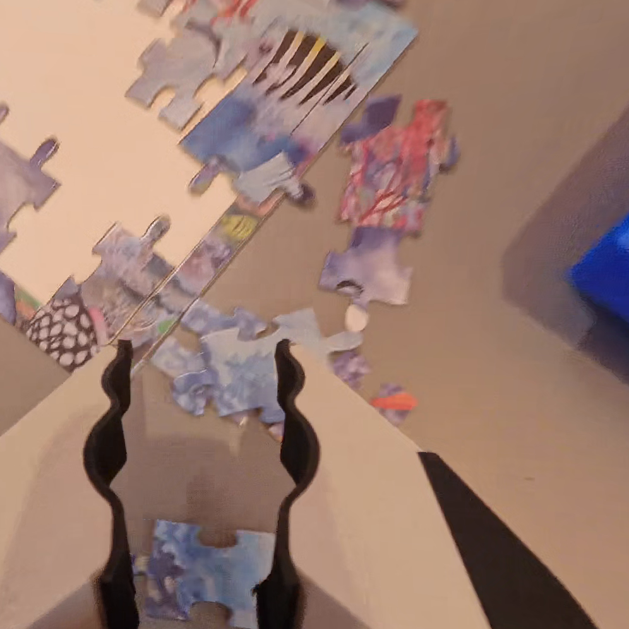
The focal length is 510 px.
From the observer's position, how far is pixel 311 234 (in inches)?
8.94

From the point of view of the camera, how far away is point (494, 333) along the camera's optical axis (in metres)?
0.218

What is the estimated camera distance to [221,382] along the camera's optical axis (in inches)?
7.82

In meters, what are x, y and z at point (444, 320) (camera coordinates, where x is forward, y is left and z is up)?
(0.218, -0.048, -0.005)

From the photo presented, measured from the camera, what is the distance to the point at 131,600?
16.3 cm

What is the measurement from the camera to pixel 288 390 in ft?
0.416

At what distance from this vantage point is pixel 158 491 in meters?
0.181

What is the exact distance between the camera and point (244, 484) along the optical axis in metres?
0.186

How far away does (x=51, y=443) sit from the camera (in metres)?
0.083

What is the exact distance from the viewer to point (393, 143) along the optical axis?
24.5 cm
